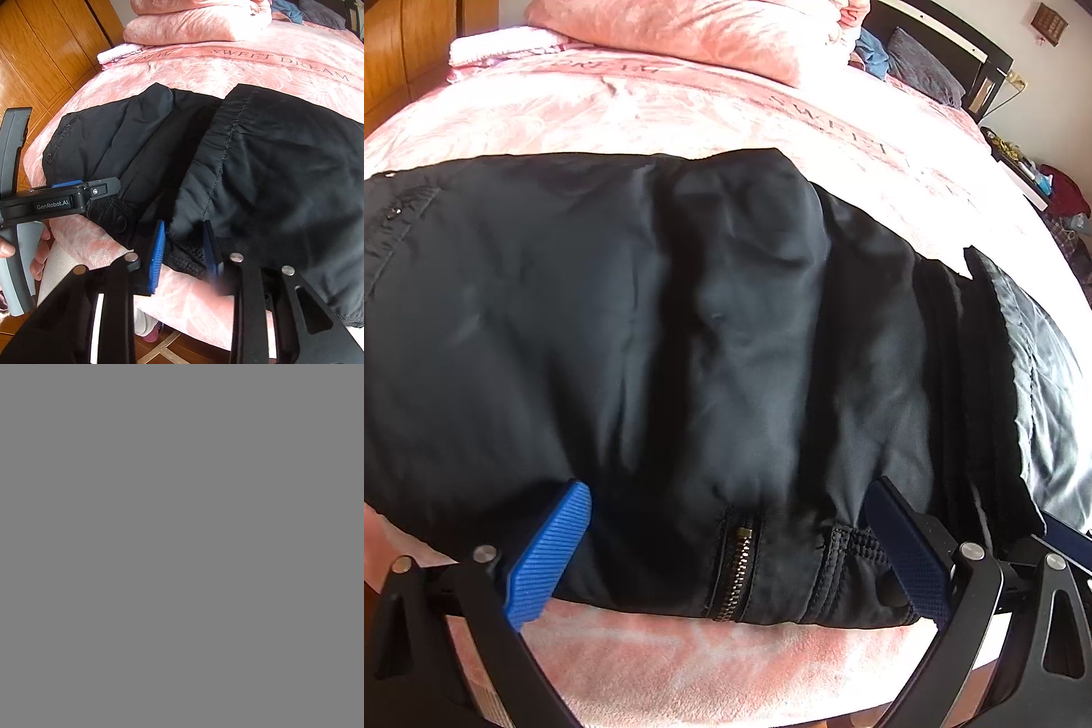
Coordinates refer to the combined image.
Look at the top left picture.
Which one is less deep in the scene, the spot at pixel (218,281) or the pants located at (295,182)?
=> the spot at pixel (218,281)
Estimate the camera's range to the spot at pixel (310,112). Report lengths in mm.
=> 127 mm
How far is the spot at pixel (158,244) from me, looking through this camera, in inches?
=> 3.6 in
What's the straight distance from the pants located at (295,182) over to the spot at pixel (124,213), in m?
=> 0.163 m
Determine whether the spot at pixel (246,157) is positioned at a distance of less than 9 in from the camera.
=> yes
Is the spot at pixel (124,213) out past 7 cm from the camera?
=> yes
